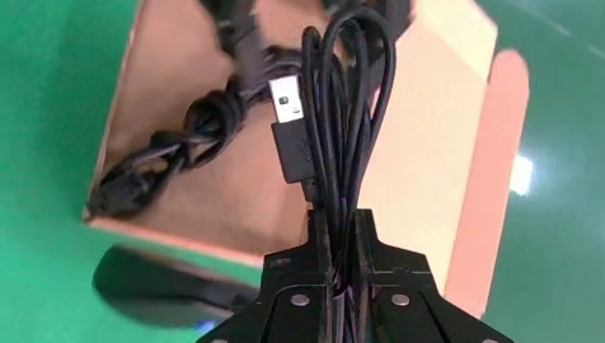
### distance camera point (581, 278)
629 millimeters.

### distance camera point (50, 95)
382 millimeters.

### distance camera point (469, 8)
547 millimeters.

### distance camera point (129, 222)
364 millimeters.

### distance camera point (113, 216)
355 millimeters.

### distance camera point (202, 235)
420 millimeters.

